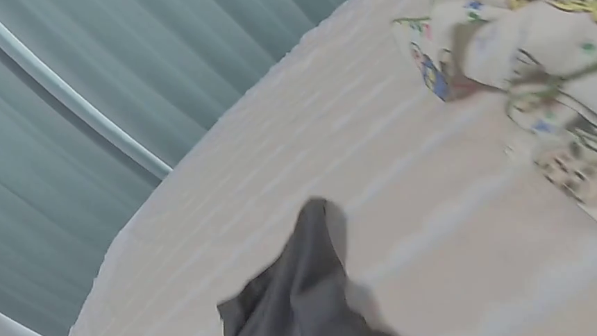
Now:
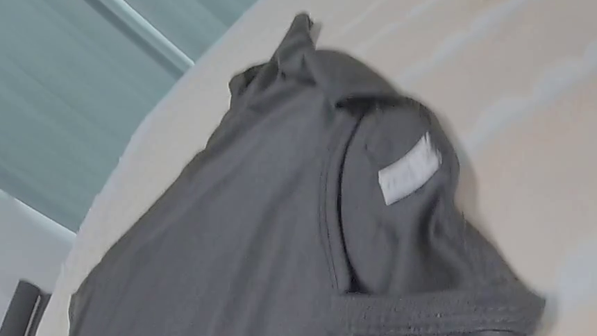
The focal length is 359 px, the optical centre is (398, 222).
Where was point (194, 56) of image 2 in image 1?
[171, 161]
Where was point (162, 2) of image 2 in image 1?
[134, 104]
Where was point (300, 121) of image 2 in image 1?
out of view
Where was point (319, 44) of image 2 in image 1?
[353, 274]
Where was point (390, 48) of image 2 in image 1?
out of view
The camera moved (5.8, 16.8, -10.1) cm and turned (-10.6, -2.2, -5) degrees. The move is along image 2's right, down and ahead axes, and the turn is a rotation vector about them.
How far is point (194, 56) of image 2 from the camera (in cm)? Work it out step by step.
Match in image 1: (171, 161)
Lens distortion: too large to triangulate
Estimated depth ~ 140.6 cm
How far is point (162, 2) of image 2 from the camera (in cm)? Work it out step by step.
Match in image 1: (134, 104)
Lens distortion: too large to triangulate
Estimated depth ~ 119.5 cm
